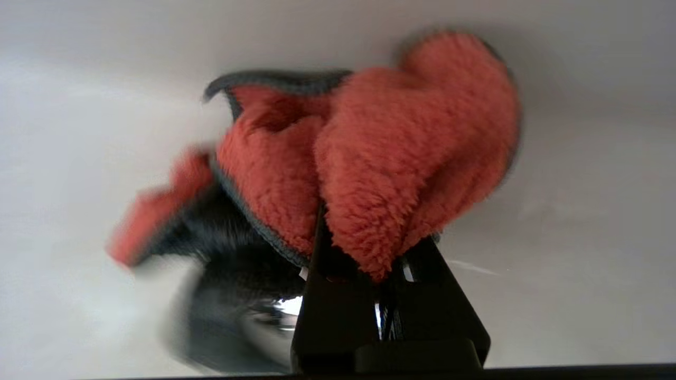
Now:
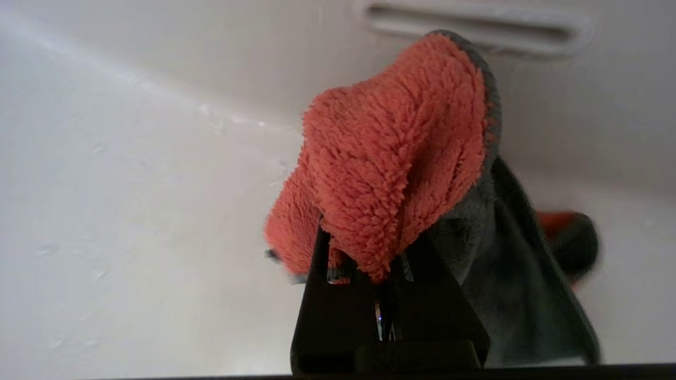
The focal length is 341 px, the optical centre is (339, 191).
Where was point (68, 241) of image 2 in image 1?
out of view
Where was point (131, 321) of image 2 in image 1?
out of view
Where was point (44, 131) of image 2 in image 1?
out of view
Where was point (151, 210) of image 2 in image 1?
out of view
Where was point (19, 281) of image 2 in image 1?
out of view
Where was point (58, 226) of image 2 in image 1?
out of view
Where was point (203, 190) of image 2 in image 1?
out of view
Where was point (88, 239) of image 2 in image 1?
out of view
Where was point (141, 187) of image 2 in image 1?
out of view
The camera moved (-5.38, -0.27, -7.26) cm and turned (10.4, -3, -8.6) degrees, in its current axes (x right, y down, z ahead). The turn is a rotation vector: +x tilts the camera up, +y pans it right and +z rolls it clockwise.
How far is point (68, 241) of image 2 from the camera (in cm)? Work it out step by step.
Match in image 1: out of view, so can't triangulate
Depth ~ 21.9 cm
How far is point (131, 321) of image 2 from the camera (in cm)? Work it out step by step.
Match in image 1: out of view, so can't triangulate
Depth ~ 21.8 cm
